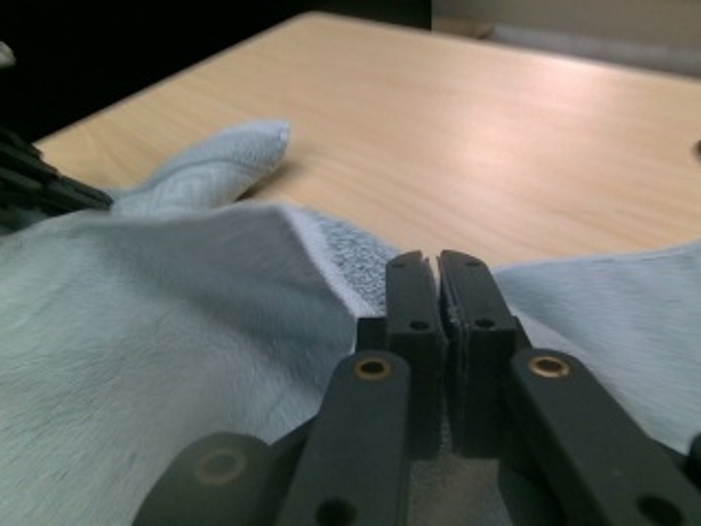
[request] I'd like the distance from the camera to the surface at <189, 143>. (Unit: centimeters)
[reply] 45.1
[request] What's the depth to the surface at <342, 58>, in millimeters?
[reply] 521
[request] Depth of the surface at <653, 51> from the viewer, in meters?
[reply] 1.205
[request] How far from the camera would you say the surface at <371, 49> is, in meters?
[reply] 0.525
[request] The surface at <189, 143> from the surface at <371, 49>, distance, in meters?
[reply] 0.225
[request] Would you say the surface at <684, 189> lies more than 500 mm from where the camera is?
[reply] No.
